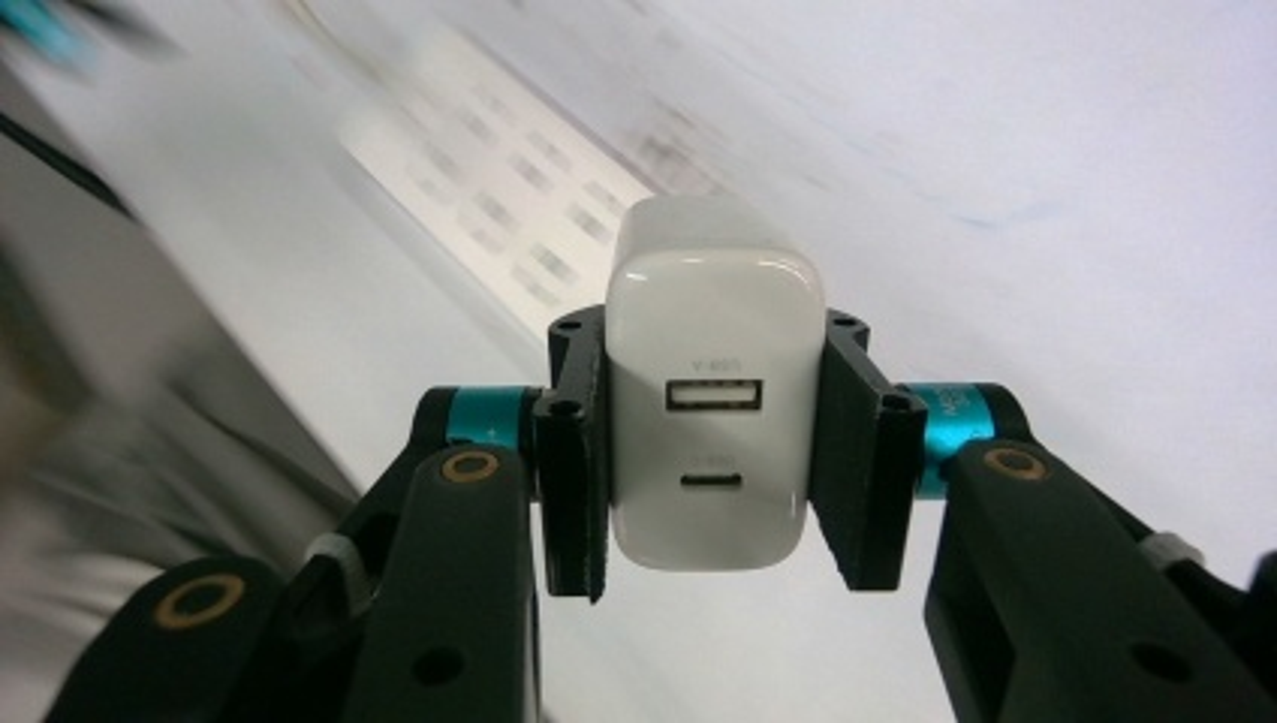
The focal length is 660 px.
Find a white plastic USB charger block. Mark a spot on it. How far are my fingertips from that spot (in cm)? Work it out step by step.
Where the fingertips would meet: pixel (689, 399), depth ≈ 11.2 cm
White plastic USB charger block: pixel (715, 296), depth ≈ 9.3 cm
Ahead = object depth − fingertip depth = 9.3 − 11.2 = -1.9 cm
Right of the fingertips ≈ 0.2 cm
Down from the fingertips ≈ -1.6 cm
Total distance = √(ahead² + right² + down²) = √((-1.9)² + 0.2² + (-1.6)²) = 2.5 cm
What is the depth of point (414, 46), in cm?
36.3
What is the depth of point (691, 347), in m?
0.096
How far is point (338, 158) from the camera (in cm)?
36.6
